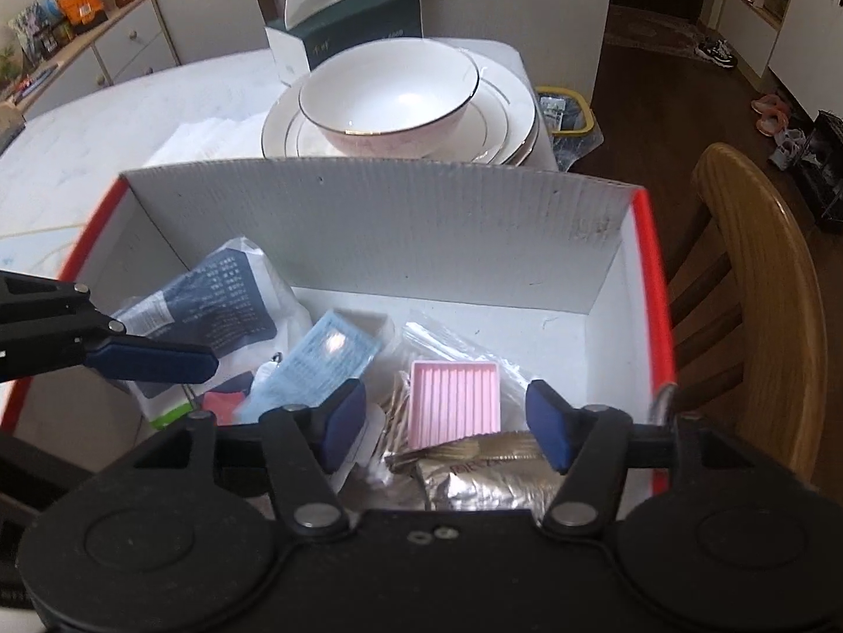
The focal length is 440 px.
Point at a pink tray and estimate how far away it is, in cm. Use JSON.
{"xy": [457, 400], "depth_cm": 20.8}
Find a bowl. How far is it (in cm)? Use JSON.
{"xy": [393, 93], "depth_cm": 28.3}
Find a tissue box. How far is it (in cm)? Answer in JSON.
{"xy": [364, 28], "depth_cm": 37.0}
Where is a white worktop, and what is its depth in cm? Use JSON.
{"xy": [124, 122], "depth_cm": 42.6}
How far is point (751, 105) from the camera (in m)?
1.626
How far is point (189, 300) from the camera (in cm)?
19.2
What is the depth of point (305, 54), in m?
0.344
